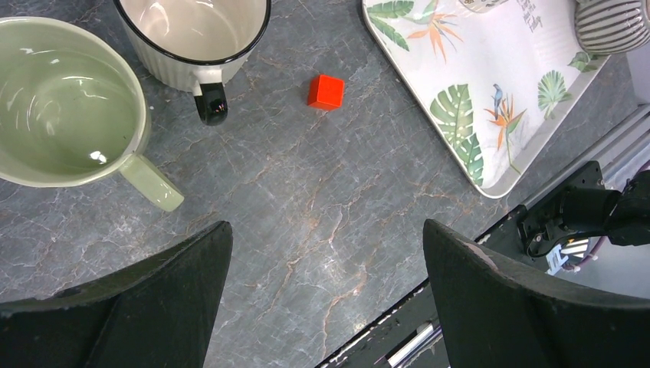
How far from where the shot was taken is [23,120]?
0.23 metres

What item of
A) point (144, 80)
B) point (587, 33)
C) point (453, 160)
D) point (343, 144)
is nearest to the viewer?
point (144, 80)

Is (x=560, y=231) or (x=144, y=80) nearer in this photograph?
(x=144, y=80)

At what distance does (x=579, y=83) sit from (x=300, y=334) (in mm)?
525

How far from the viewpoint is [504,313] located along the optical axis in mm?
79

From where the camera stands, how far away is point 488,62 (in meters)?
0.41

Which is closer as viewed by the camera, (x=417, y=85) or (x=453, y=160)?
(x=417, y=85)

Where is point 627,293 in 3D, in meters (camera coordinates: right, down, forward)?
(0.533, 0.194, 0.588)

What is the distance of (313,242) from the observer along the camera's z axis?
1.087ft

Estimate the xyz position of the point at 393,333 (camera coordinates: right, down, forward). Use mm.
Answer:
(72, 170, 378)

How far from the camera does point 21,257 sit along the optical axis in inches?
9.32

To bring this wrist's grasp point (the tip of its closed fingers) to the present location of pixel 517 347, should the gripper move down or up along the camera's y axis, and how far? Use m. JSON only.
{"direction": "down", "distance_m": 0.018}

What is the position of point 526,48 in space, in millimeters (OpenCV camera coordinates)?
(262, -182, 438)

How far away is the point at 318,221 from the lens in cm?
33.3

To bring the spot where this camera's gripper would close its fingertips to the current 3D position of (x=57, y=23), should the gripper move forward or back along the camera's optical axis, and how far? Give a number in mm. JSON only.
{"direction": "forward", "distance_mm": 19}

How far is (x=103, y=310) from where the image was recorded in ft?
0.21

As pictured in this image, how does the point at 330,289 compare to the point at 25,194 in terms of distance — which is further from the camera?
the point at 330,289

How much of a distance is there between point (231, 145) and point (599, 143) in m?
0.58

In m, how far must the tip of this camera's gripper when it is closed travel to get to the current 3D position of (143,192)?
0.12

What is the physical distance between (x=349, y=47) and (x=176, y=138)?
7.47 inches

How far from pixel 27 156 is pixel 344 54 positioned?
0.883 feet

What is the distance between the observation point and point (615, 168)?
557 millimetres

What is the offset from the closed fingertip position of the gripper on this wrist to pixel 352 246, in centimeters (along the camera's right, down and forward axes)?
(2.6, 4.6, 20.2)

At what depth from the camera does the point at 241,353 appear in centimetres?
30.7

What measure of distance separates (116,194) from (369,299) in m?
0.26

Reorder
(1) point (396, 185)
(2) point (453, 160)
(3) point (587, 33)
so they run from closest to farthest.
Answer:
(1) point (396, 185) → (2) point (453, 160) → (3) point (587, 33)

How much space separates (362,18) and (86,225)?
314 millimetres
